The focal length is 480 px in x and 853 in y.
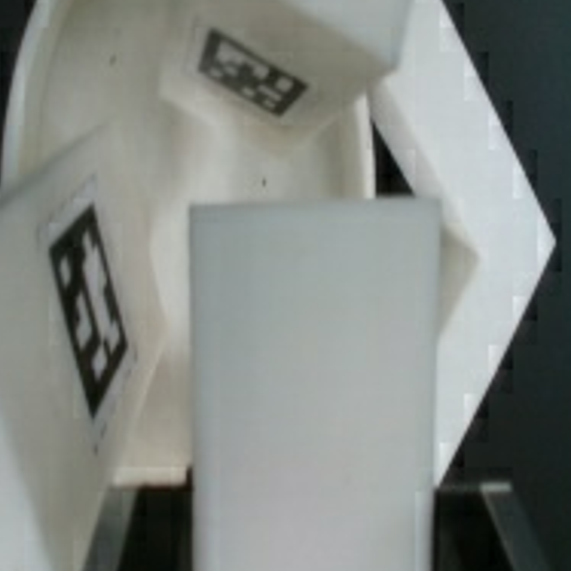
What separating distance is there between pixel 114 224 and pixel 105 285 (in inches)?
0.48

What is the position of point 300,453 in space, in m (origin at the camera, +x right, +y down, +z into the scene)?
(0.002, 0.015, 0.075)

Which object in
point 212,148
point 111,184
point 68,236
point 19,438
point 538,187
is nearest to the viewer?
point 19,438

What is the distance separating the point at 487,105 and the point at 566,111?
6.2cm

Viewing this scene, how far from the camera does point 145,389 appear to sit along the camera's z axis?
12.0cm

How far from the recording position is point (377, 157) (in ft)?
0.571

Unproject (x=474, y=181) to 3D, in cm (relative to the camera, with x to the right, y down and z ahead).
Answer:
(5.8, -1.8, 14.9)

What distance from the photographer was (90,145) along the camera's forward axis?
10.9 centimetres

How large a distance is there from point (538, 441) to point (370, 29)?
170mm

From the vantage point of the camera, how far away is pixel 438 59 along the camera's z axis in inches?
5.54

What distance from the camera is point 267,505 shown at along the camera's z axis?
0.075 metres

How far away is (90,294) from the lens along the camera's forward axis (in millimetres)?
99

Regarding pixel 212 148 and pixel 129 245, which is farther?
pixel 212 148

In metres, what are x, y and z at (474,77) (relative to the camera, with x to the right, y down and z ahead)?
(0.056, -0.035, 0.144)

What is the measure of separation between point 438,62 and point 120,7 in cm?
9.3

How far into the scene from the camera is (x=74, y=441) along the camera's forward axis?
0.087 meters

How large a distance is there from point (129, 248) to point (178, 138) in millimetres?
35

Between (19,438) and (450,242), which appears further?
(450,242)

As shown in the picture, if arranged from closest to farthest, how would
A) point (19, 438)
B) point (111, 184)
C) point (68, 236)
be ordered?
point (19, 438) < point (68, 236) < point (111, 184)

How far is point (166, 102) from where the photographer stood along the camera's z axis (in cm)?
14.6

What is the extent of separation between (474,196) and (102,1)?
4.53 inches

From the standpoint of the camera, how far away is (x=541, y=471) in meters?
0.207

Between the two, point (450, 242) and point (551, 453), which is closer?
point (450, 242)
